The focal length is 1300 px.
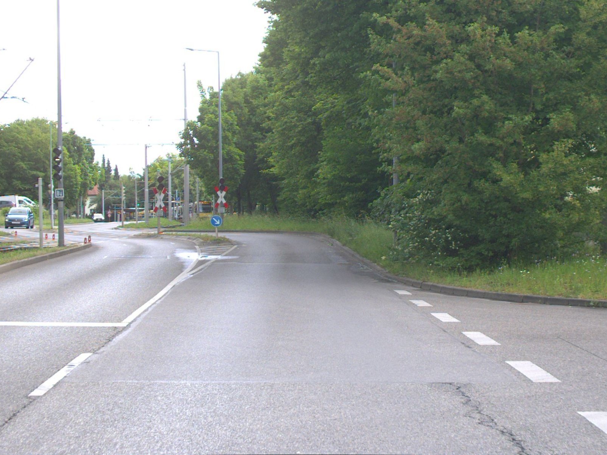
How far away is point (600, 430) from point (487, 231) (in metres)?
17.2

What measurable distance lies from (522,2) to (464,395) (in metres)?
16.2

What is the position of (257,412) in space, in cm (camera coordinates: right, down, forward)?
(-34, 135, 954)

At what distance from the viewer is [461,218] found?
25559 millimetres

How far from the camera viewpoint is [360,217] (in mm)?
48003

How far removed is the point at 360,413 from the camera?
31.2 feet

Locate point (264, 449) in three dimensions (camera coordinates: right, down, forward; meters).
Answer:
(-0.25, 1.40, 8.26)

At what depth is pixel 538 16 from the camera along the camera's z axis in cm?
2608

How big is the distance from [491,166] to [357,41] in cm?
666

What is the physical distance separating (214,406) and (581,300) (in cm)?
1217

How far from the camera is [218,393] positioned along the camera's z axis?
10622 millimetres

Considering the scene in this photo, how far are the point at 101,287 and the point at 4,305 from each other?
4059 mm

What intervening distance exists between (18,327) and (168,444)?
27.7 feet

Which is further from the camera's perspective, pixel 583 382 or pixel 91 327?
pixel 91 327

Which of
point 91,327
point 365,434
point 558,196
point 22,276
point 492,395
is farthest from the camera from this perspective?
point 22,276

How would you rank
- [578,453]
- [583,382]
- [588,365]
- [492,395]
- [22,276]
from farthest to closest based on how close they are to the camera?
[22,276]
[588,365]
[583,382]
[492,395]
[578,453]

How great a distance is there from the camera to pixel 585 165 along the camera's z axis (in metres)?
23.7

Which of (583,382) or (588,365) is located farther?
(588,365)

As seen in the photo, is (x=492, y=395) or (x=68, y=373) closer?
(x=492, y=395)

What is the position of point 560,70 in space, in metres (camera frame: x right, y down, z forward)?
(4.90, -2.97, 24.77)

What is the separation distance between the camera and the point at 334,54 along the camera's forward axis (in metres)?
31.5

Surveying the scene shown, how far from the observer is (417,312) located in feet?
61.7

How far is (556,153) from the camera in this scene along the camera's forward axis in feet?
85.9
